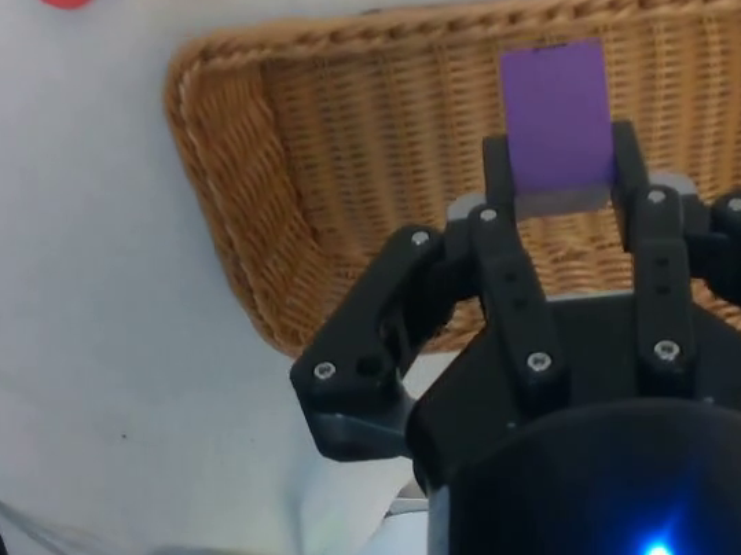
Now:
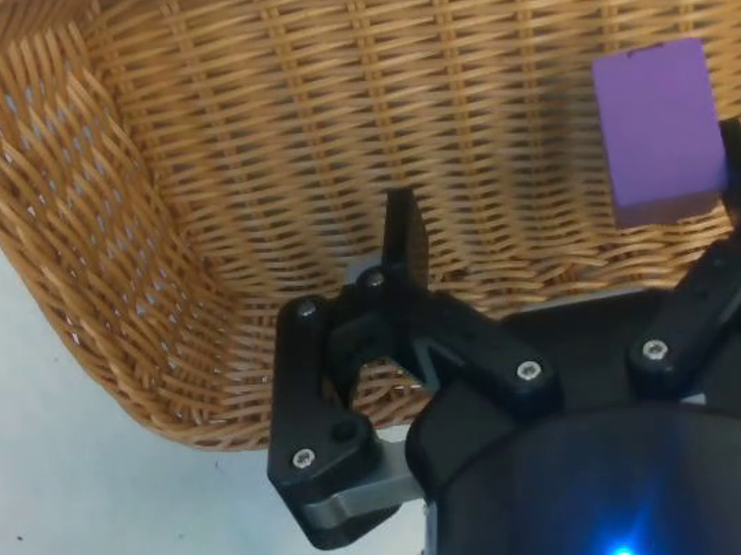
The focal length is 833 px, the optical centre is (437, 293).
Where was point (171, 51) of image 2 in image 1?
[318, 90]
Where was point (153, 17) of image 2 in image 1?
[310, 67]
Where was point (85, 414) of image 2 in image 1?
[199, 337]
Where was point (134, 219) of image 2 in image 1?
[276, 197]
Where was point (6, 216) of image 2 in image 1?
[212, 192]
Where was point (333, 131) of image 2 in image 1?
[418, 148]
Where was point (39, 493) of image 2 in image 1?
[149, 397]
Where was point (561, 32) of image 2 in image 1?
hidden
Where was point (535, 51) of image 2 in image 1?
hidden
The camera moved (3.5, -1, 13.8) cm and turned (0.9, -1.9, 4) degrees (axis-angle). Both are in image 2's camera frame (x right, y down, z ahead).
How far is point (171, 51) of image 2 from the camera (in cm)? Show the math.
In image 1: (318, 90)
Lens distortion: small
Corrected for the turn = (318, 90) rotated by (-0.9, 1.9, -4) degrees = (333, 112)
Shift in x = 333 - 171 = 162 px
Pixels from centre = 333 - 437 = -104 px
Depth = (focal length * move right - pixels from centre * move ahead) / shift = (833 * 3.5 - (-104) * 13.8) / 162 = (2915.5 - (-1435.2)) / 162 = 4350.7 / 162 = 26.9 cm
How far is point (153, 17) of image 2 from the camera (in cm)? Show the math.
In image 1: (310, 67)
Lens distortion: small
Corrected for the turn = (310, 67) rotated by (-0.9, 1.9, -4) degrees = (324, 90)
Shift in x = 324 - 153 = 171 px
Pixels from centre = 324 - 437 = -113 px
Depth = (focal length * move right - pixels from centre * move ahead) / shift = (833 * 3.5 - (-113) * 13.8) / 171 = (2915.5 - (-1559.4)) / 171 = 4474.9 / 171 = 26.2 cm
